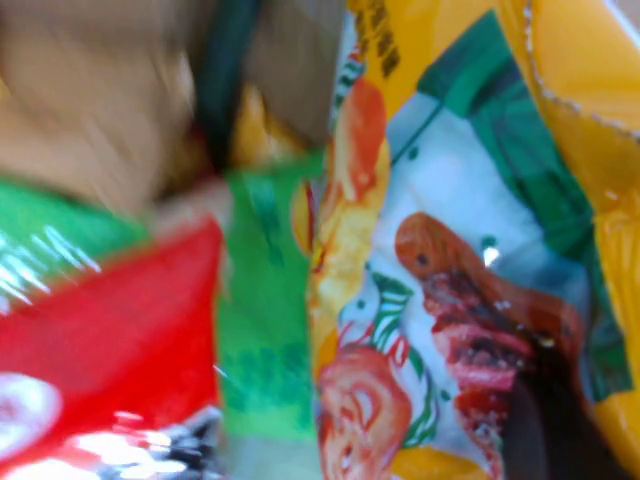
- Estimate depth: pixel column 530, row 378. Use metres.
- 0.107 metres
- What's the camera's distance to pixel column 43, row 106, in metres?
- 0.235 metres
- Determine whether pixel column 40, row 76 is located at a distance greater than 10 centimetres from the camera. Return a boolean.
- true
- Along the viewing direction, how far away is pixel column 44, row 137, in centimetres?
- 23.4 centimetres
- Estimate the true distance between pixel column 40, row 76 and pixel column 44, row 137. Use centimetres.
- 2.5 centimetres
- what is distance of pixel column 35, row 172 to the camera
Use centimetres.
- 23.2 centimetres
